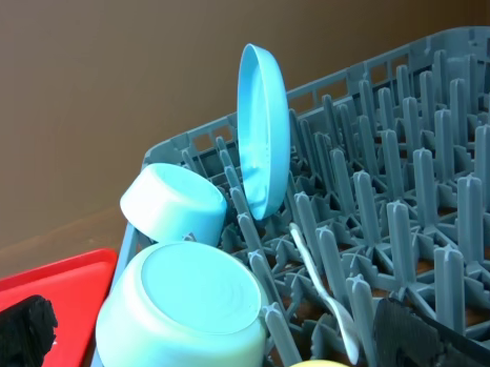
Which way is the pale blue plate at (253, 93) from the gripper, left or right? Right, as far as I can tell.
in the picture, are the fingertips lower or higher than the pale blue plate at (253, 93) The fingertips are lower in the picture.
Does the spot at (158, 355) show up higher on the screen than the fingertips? Nope.
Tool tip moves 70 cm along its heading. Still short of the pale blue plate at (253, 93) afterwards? nope
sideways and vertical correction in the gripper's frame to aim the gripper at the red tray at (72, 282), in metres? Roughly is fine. Move 0.20 m left and 0.25 m down.
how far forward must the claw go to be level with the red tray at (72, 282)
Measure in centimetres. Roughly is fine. Around 30 cm to go.
